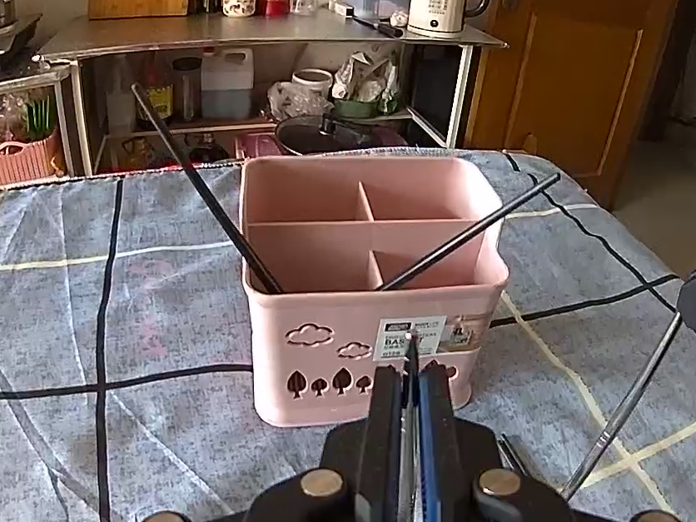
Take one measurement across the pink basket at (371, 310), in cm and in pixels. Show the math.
Real span ≈ 14.7 cm
Edge pixels: (246, 296), (508, 271)
Span in pixels = √((508 - 246)² + (296 - 271)²) = 263 px
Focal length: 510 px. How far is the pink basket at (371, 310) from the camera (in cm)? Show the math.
Depth = focal length × real span / span in pixels = 510 × 14.7 / 263 = 28.5 cm
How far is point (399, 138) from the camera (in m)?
1.628
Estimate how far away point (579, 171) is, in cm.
189.7
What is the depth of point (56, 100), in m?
0.922
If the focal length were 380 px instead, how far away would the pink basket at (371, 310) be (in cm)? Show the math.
Depth = focal length × real span / span in pixels = 380 × 14.7 / 263 = 21.2 cm
